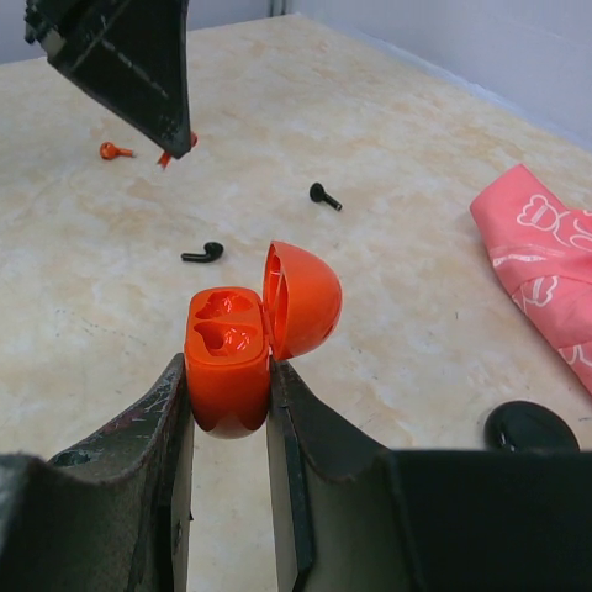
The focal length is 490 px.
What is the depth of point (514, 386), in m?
0.31
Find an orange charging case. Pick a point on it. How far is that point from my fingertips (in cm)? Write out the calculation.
Where the fingertips would meet: pixel (238, 365), depth ≈ 14.9 cm
Orange charging case: pixel (234, 326), depth ≈ 12.5 cm
Forward = object depth − fingertip depth = 12.5 − 14.9 = -2.4 cm
Right of the fingertips ≈ 0.0 cm
Down from the fingertips ≈ -1.3 cm
Straight-line distance = √(forward² + right² + down²) = √((-2.4)² + 0.0² + (-1.3)²) = 2.7 cm
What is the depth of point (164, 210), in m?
0.41
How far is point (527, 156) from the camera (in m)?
0.52
